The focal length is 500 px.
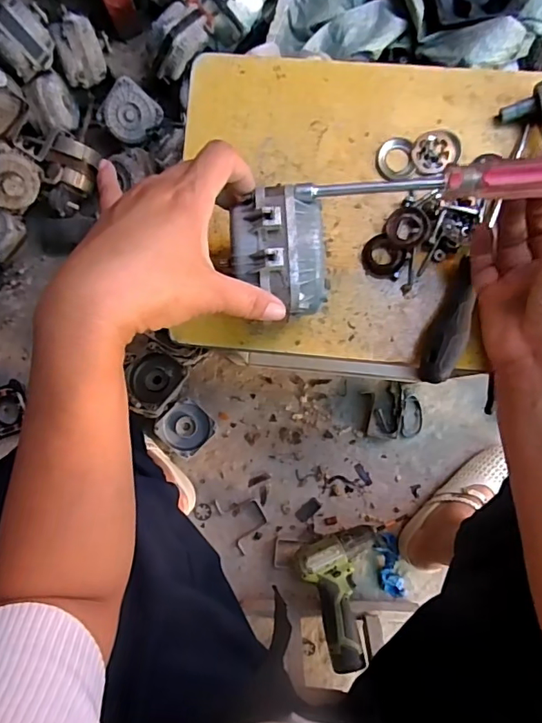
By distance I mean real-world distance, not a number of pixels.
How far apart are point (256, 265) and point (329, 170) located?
138 millimetres

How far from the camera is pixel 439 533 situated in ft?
2.39

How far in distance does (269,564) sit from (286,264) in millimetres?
628

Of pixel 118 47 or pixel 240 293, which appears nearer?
pixel 240 293

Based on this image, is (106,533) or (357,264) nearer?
(106,533)

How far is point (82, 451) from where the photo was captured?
271 mm

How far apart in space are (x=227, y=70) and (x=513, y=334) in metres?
0.30

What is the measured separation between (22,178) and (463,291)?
69.1 cm

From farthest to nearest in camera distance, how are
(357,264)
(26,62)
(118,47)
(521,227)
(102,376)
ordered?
(118,47)
(26,62)
(357,264)
(521,227)
(102,376)

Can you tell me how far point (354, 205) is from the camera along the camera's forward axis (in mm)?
420

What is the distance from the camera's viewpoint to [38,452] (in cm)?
26.8

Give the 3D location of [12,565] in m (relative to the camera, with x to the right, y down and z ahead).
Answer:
(-0.153, 0.121, 0.279)

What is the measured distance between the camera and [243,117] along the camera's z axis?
431 millimetres

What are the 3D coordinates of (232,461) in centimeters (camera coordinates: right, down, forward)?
(-6.6, 17.4, 83.8)

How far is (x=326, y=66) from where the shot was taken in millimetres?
430

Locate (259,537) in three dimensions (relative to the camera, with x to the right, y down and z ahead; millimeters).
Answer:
(-20, 300, 817)

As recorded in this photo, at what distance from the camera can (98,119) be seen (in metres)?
0.82

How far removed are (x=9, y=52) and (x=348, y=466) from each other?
78.4 cm

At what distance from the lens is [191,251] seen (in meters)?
0.28

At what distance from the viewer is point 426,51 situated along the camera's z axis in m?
0.82

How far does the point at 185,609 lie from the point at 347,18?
33.24 inches

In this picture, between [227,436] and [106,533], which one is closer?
[106,533]

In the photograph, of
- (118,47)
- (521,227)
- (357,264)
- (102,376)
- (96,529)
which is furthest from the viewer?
(118,47)
